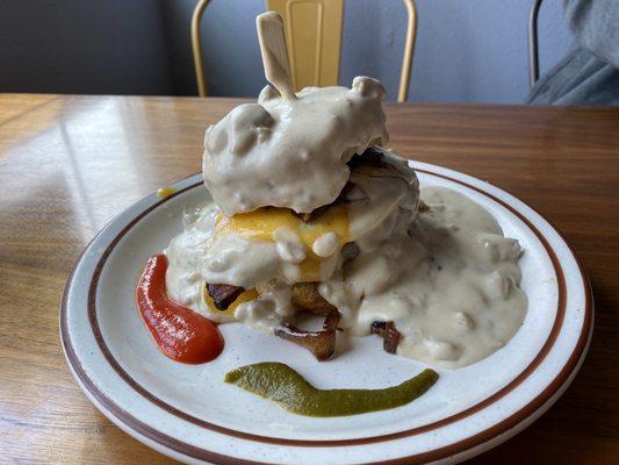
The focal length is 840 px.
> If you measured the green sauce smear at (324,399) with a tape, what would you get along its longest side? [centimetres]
8.8cm.
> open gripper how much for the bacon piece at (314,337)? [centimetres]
2.8cm.
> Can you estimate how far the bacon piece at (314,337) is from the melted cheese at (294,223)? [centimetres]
5.5cm.
